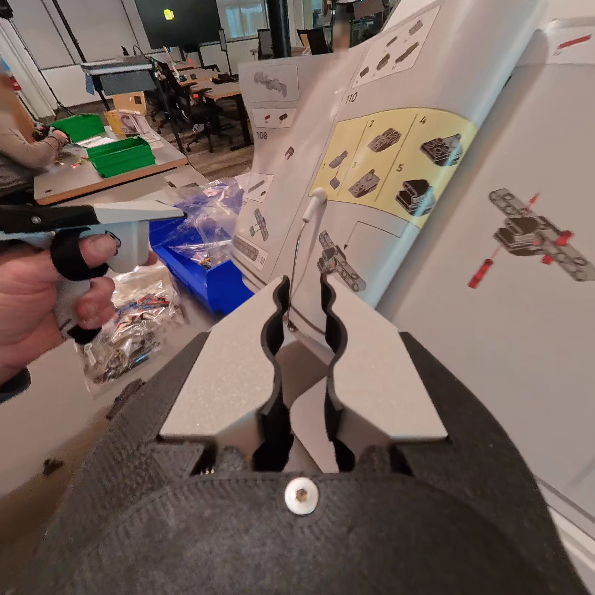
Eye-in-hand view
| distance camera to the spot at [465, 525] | 0.04 m. |
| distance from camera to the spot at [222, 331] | 0.09 m. |
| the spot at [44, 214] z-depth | 0.21 m. |
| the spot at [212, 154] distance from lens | 3.98 m. |
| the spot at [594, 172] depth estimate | 0.12 m. |
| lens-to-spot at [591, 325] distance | 0.11 m. |
